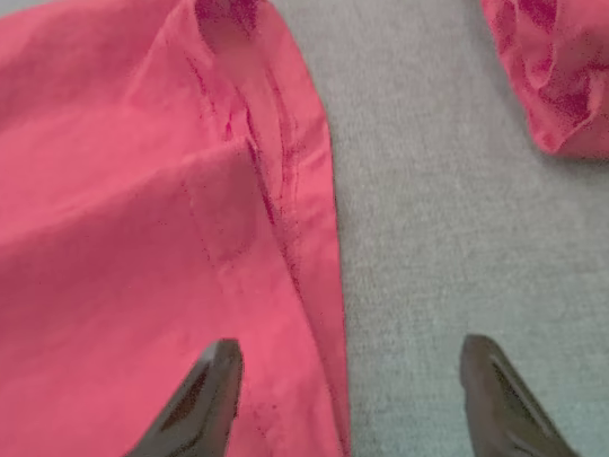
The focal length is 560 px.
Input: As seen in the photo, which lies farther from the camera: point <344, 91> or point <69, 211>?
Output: Of point <344, 91> and point <69, 211>, the one sitting further away is point <344, 91>.
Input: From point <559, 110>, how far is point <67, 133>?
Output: Taking depth into account, point <559, 110> and point <67, 133> are 16.2cm apart.
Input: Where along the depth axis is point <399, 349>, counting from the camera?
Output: Looking through the camera, point <399, 349> is about 13.4cm away.
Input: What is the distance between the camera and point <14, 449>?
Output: In this image, the depth of point <14, 449> is roughly 12.7cm.
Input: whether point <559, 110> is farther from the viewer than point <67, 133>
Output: nope
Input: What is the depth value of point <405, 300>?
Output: Point <405, 300> appears at a camera distance of 14.3cm.
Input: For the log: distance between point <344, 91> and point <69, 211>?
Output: In the real scene, point <344, 91> and point <69, 211> are separated by 10.5cm, point to point.
